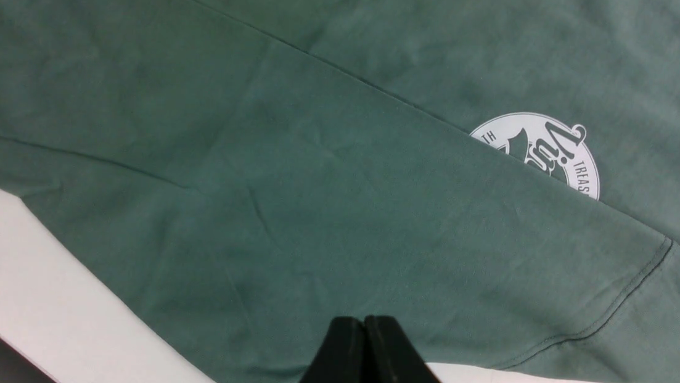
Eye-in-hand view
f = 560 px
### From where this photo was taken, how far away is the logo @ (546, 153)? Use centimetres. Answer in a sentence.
The logo @ (546, 153) has a depth from the camera of 32.3 cm.

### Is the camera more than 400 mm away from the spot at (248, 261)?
No

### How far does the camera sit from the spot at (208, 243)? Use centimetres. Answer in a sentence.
The depth of the spot at (208, 243) is 32.4 cm.

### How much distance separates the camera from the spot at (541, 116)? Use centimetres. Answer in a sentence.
The spot at (541, 116) appears at a camera distance of 32.7 cm.

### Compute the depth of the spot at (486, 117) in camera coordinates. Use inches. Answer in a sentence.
The distance between the lens and the spot at (486, 117) is 12.9 in.

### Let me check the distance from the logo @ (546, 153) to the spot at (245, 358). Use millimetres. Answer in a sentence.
The logo @ (546, 153) and the spot at (245, 358) sit about 209 mm from each other.

